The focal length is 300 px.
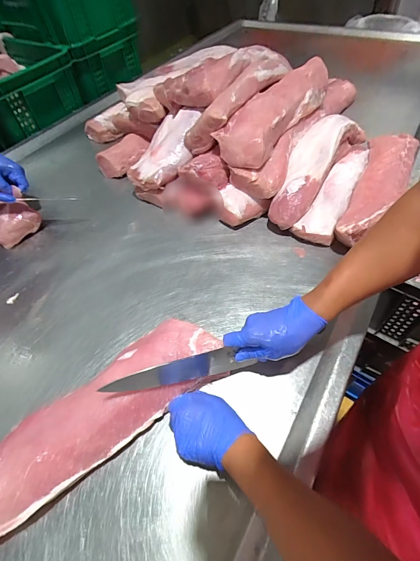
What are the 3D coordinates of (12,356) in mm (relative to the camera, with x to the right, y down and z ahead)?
(-364, 140, 553)

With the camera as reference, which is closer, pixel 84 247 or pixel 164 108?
pixel 84 247

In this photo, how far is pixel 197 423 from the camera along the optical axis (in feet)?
1.340

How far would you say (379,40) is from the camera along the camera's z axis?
1458 mm

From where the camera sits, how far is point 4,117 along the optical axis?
921mm

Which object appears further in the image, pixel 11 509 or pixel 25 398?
pixel 25 398

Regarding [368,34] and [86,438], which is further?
[368,34]

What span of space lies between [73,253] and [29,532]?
50.6 cm

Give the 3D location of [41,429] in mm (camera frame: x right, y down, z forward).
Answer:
(-241, 214, 430)

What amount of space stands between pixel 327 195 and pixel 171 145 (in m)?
0.398

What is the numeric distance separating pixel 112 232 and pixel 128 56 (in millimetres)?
881

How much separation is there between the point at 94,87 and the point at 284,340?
1.223m

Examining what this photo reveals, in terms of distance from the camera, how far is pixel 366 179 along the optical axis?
0.710 metres

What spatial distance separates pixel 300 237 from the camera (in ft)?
2.238

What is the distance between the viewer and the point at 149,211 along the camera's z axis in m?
0.788

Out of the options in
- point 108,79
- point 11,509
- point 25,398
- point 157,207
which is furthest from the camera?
point 108,79

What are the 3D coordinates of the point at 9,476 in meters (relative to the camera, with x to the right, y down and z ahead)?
(-0.261, 0.254, 0.390)

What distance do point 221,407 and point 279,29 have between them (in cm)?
183.6

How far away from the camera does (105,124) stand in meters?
0.946

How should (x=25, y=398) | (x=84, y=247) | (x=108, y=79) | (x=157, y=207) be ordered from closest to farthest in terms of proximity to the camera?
(x=25, y=398)
(x=84, y=247)
(x=157, y=207)
(x=108, y=79)

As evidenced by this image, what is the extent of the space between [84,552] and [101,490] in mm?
65

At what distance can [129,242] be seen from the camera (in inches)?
28.49

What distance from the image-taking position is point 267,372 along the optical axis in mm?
500
